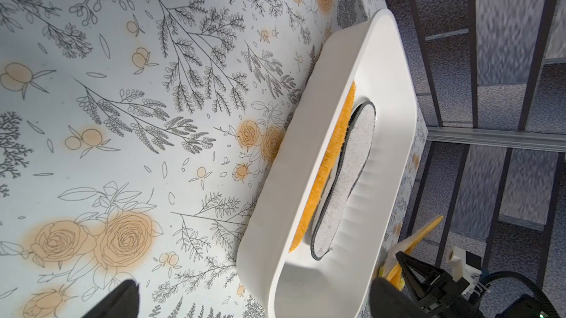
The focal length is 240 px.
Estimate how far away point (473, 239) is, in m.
0.650
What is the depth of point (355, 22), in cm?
36.3
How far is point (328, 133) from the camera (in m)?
0.223
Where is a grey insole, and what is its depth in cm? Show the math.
Pixel: (354, 153)
Edge pixels: (318, 260), (370, 102)
Apparent span = √((370 - 318)² + (260 - 102)²) = 166 px
True span ≈ 25.2 cm
Distance = focal length × true span / apparent span = 240 × 25.2 / 166 = 36.4 cm
